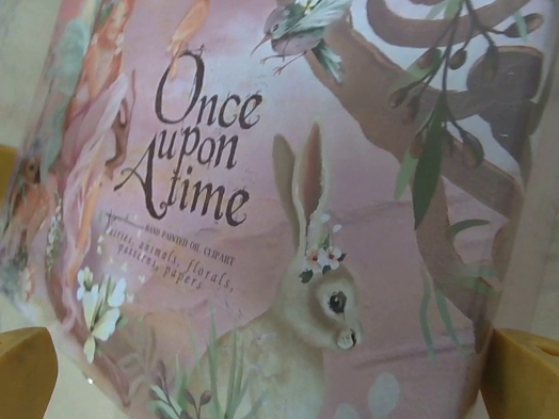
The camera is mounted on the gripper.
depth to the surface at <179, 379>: 12 cm
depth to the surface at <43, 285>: 18 cm
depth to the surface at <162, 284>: 13 cm
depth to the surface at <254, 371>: 10 cm
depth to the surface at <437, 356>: 8 cm
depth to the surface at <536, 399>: 8 cm
